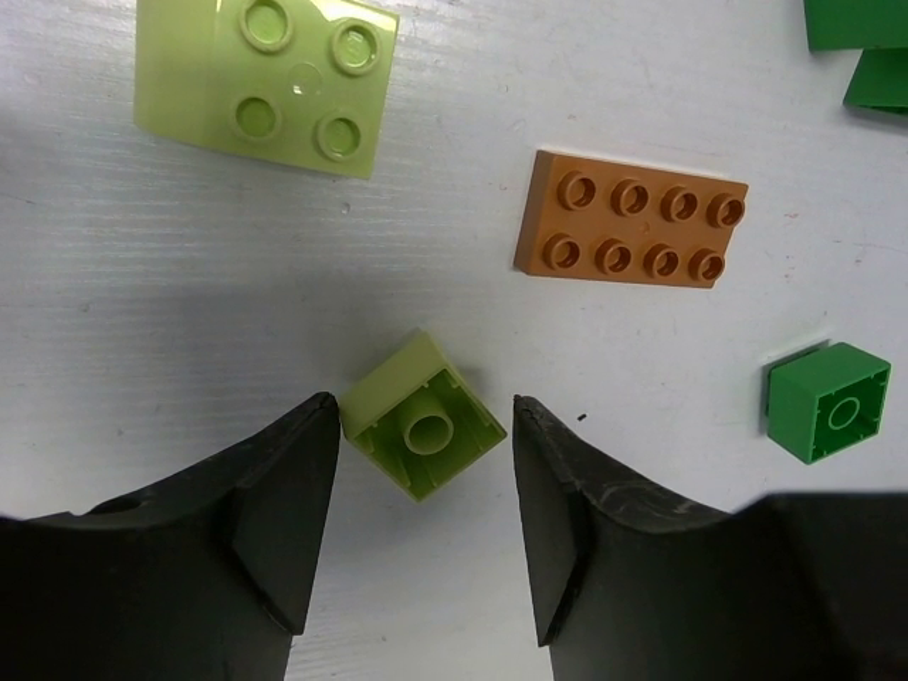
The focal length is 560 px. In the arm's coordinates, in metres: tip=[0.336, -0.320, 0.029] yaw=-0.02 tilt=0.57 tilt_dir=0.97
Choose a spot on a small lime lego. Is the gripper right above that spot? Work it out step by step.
Small lime lego: pixel (423, 436)
Going straight down, the gripper lands at: (423, 408)
Gap right in the picture ≈ -0.001 m
Gap up in the picture ≈ -0.006 m
Picture right, in the arm's axes = (cos(yaw), sin(yaw)) = (cos(-0.02), sin(-0.02)) = (1.000, -0.020)
Picture up, in the arm's axes = (-sin(yaw), cos(yaw)) = (0.020, 1.000)
Move = gap right × picture right + gap up × picture up = -0.001 × (1.000, -0.020) + (-0.006) × (0.020, 1.000) = (-0.001, -0.006) m
New position = tip + move = (0.336, -0.320) + (-0.001, -0.006) = (0.335, -0.326) m
Length of the move = √((-0.001)² + (-0.006)²) = 0.006 m
Lined up (within 0.02 m)? 0.006 < 0.02, so yes
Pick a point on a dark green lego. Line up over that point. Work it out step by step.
Dark green lego: pixel (830, 402)
Going straight down, the gripper lands at: (423, 408)
Gap right in the picture ≈ 0.145 m
Gap up in the picture ≈ -0.020 m
Picture right, in the arm's axes = (cos(yaw), sin(yaw)) = (cos(-0.02), sin(-0.02)) = (1.000, -0.020)
Picture up, in the arm's axes = (-sin(yaw), cos(yaw)) = (0.020, 1.000)
Move = gap right × picture right + gap up × picture up = 0.145 × (1.000, -0.020) + (-0.020) × (0.020, 1.000) = (0.145, -0.023) m
New position = tip + move = (0.336, -0.320) + (0.145, -0.023) = (0.481, -0.343) m
Length of the move = √(0.145² + (-0.023)²) = 0.147 m
Lined up to begin with (within 0.02 m)? 0.147 ≥ 0.02, so no
